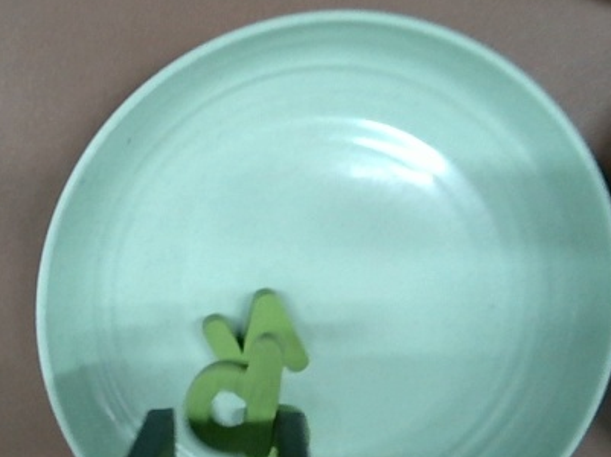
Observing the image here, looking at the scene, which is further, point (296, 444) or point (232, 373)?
point (232, 373)

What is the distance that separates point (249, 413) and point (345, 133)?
0.101 m

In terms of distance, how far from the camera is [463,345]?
0.229m

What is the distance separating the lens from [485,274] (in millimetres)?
226

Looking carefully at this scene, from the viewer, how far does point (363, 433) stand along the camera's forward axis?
22.7 centimetres

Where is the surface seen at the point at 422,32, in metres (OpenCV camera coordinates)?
(0.037, -0.062, 0.190)

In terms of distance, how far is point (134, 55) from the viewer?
20.1 centimetres

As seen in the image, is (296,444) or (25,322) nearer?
(296,444)

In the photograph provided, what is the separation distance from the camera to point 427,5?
0.216 metres

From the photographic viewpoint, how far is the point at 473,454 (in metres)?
0.229

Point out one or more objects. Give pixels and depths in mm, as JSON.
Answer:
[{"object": "green letter", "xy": [243, 393], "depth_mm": 170}]

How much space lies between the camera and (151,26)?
201 millimetres

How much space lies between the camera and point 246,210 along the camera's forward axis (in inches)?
8.22

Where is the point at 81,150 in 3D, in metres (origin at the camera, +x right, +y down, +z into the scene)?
(-0.079, -0.028, 0.202)

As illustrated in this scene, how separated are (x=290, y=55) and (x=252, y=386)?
4.12 inches

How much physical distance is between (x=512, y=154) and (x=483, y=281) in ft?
0.158

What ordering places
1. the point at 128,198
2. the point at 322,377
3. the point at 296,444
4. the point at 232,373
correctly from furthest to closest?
the point at 322,377
the point at 128,198
the point at 232,373
the point at 296,444

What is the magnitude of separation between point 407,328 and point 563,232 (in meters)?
0.064
